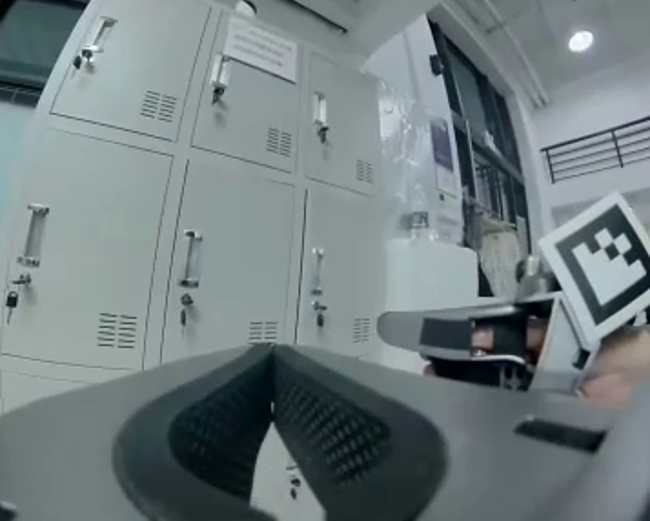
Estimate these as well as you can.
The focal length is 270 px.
| Distance (the surface at <30, 354>, the surface at <252, 255>) | 47 cm |
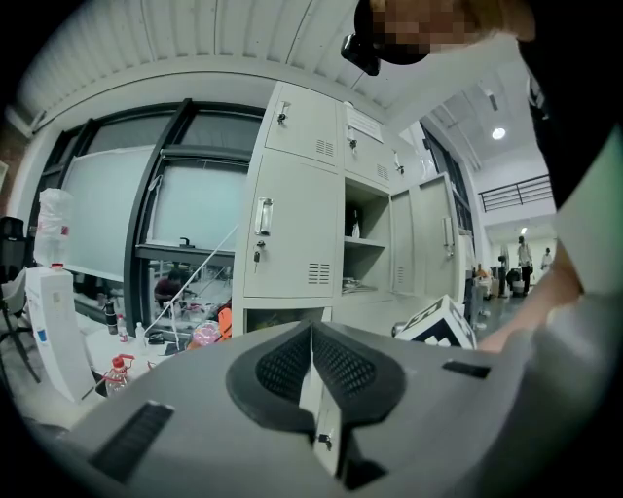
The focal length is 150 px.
| Distance (the surface at <325, 264>, the surface at <407, 337>) | 34 cm |
